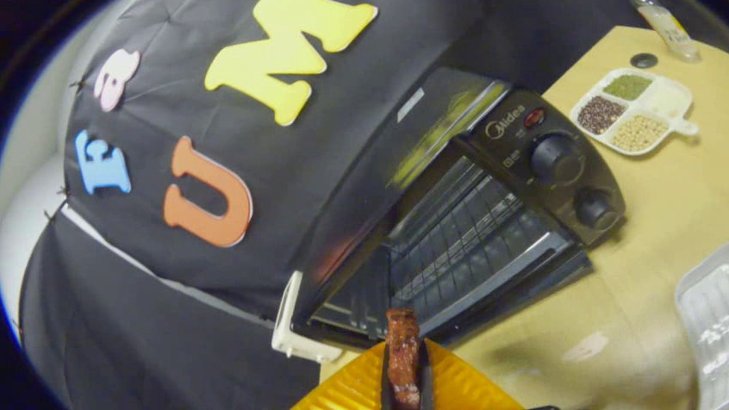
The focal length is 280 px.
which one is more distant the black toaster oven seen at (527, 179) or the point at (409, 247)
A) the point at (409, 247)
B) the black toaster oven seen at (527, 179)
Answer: A)
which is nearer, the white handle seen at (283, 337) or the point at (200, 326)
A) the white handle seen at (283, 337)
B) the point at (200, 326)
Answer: A)
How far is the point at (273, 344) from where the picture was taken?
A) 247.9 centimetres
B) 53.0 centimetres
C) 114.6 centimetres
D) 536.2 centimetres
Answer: B)
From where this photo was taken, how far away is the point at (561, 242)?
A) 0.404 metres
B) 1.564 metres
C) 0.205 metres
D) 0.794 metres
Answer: C)
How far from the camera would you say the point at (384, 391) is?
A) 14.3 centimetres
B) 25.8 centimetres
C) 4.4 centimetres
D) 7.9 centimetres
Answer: D)
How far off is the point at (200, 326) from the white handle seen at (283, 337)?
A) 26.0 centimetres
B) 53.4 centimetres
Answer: B)
